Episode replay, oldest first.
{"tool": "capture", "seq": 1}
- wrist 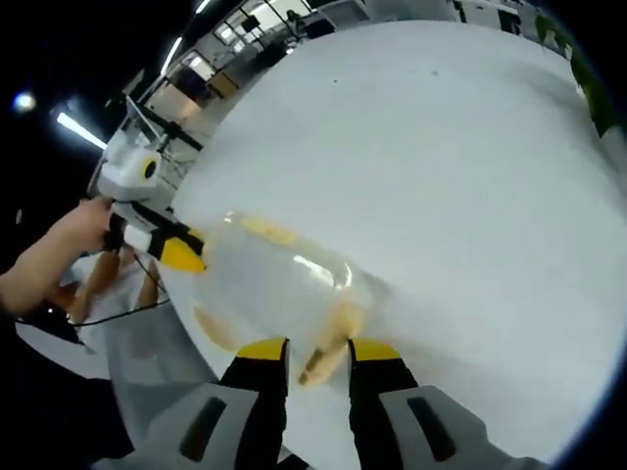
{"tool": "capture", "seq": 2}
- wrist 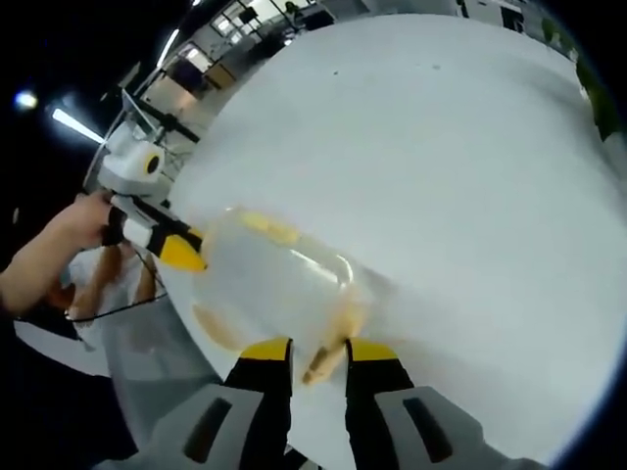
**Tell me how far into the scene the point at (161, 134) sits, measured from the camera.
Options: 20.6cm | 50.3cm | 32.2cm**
50.3cm

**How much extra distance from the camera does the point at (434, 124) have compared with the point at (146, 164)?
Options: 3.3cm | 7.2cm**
3.3cm

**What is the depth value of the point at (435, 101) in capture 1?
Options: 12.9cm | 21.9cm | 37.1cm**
21.9cm

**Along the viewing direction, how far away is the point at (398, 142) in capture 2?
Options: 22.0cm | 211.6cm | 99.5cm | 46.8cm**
22.0cm

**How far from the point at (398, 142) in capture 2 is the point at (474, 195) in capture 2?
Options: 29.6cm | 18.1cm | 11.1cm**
11.1cm

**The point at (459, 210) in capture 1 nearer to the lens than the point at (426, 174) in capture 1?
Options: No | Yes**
Yes

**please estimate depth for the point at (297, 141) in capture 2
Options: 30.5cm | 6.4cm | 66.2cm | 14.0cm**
30.5cm

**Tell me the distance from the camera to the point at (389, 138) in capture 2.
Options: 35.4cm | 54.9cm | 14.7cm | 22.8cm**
22.8cm

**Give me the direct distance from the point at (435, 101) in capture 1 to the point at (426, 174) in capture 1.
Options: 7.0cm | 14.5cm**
14.5cm

